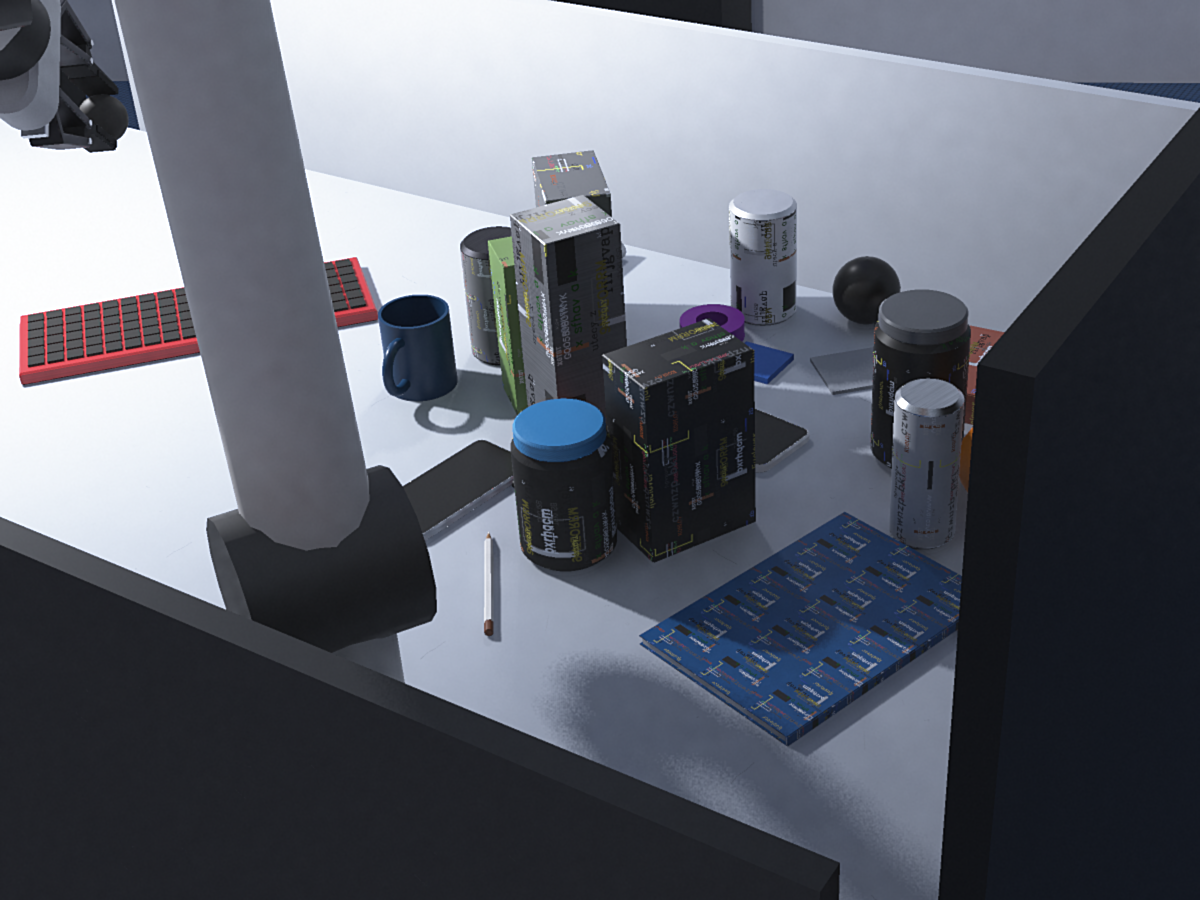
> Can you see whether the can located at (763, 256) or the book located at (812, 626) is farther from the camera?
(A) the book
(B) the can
(B)
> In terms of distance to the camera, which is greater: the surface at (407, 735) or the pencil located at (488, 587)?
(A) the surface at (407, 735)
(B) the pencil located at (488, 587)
(B)
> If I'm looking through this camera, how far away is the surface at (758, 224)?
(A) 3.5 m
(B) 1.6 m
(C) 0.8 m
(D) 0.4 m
(B)
